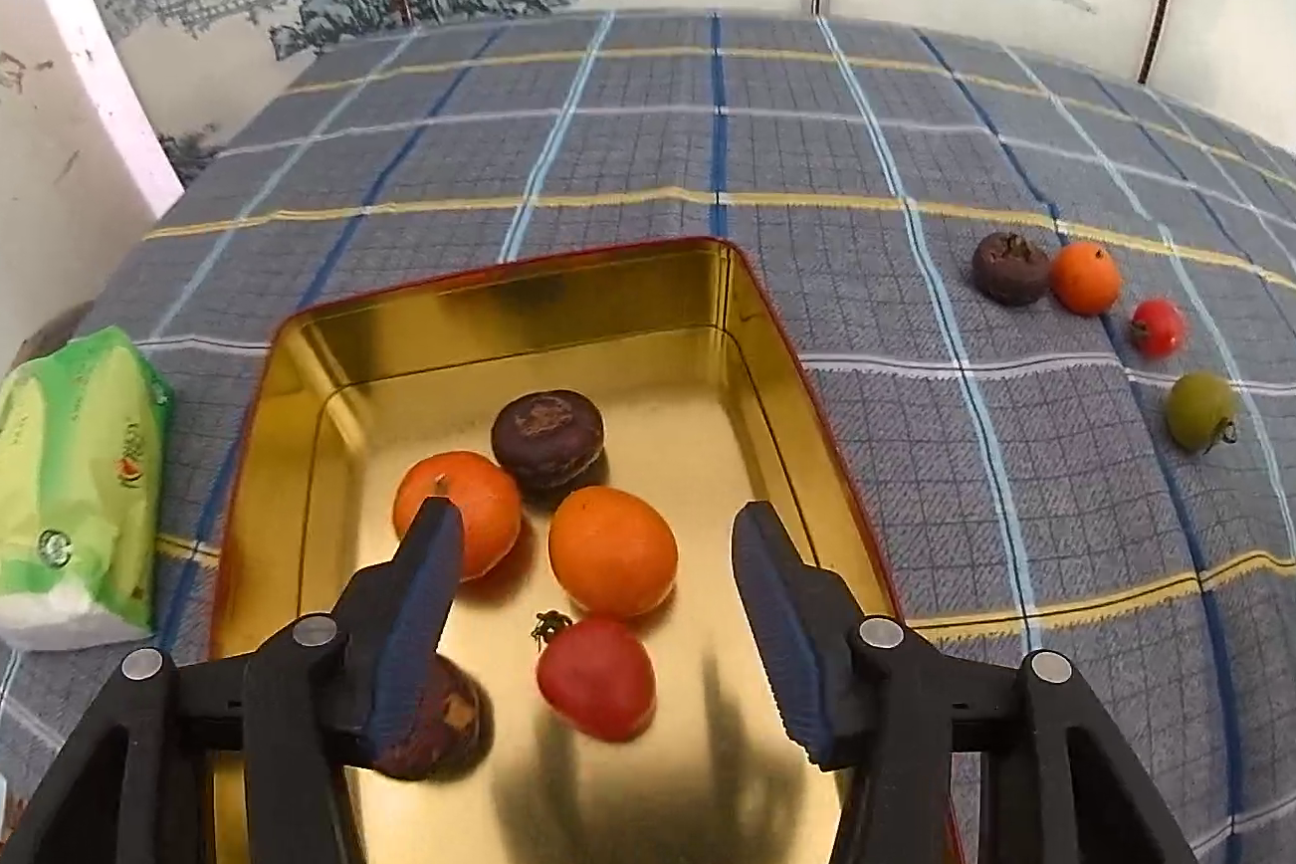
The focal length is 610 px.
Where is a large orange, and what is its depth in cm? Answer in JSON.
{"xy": [611, 547], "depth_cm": 16.2}
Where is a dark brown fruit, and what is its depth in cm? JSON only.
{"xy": [1009, 269], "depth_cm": 23.5}
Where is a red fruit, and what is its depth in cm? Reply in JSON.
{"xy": [594, 673], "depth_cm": 14.2}
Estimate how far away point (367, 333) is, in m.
0.226
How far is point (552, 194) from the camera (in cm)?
32.9
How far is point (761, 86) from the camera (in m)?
0.404
